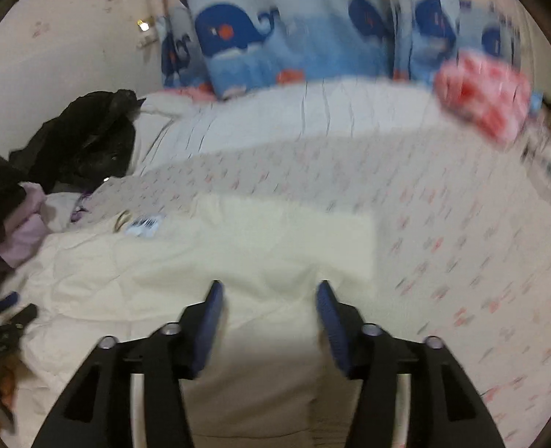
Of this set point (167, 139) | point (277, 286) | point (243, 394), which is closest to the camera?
point (243, 394)

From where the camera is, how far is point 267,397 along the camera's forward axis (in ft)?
0.299

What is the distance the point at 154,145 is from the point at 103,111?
0.188 m

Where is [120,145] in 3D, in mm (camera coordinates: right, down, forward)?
(-408, -211, 469)

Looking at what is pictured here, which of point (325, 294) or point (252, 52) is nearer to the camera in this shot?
point (325, 294)

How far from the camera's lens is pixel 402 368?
0.060 metres

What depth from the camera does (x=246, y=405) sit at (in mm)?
88

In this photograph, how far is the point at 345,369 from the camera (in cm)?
6.5

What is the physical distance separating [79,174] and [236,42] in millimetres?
637

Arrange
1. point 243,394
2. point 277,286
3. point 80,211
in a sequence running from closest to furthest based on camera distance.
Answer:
point 243,394, point 277,286, point 80,211

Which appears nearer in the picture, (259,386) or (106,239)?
(259,386)

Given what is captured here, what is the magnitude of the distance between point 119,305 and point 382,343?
183 millimetres

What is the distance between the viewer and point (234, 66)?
0.625 m

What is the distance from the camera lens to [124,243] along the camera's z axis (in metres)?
0.188

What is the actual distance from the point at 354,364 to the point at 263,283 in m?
0.095

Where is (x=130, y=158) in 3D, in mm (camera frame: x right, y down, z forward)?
(-385, -177, 492)

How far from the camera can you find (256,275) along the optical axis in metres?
0.155

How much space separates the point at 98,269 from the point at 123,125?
477 millimetres

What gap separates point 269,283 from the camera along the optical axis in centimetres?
15.0

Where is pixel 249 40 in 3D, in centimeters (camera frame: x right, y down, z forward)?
(-8.0, -61.6, 56.9)

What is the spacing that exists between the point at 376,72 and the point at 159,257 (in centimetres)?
84.9

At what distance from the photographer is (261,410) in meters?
0.087

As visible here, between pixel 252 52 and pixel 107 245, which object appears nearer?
pixel 107 245
